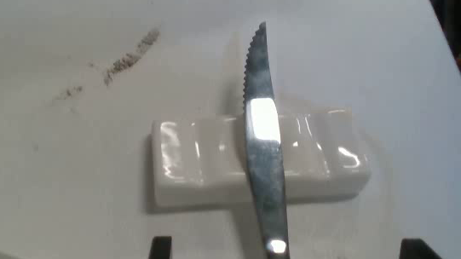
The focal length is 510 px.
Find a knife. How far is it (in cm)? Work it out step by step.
Location: (262, 143)
Edges: (248, 180), (284, 177)
Apparent span = √((284 - 248)² + (180 - 177)²) = 36 px
Real span ≈ 1.7 cm
Distance = focal length · real span / apparent span = 510 · 1.7 / 36 = 24.1 cm
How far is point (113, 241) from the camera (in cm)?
24.5
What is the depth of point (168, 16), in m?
0.31
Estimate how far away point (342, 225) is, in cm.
25.6
